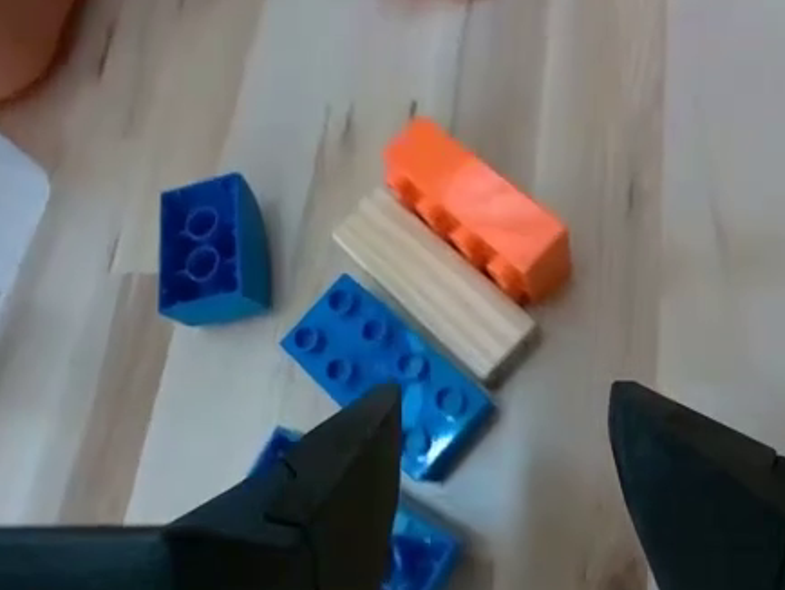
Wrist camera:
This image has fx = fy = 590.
1. What gripper opening do I need for the orange studded block seen at [503, 230]?
a: 2.5 centimeters
b: 1.4 centimeters
a
2. The orange studded block seen at [503, 230] length?
a: 7.2 centimeters
b: 21.0 centimeters
c: 4.2 centimeters
d: 12.3 centimeters
a
3. the blue block seen at [214, 241], width
a: 2.4 centimeters
b: 3.7 centimeters
b
4. Which is nearer to the camera, would you say: the blue block seen at [214, 241] or the orange studded block seen at [503, 230]?
a: the blue block
b: the orange studded block
b
5. What's the overall length of the blue block seen at [214, 241]?
a: 5.3 centimeters
b: 3.4 centimeters
c: 12.8 centimeters
d: 8.2 centimeters
a
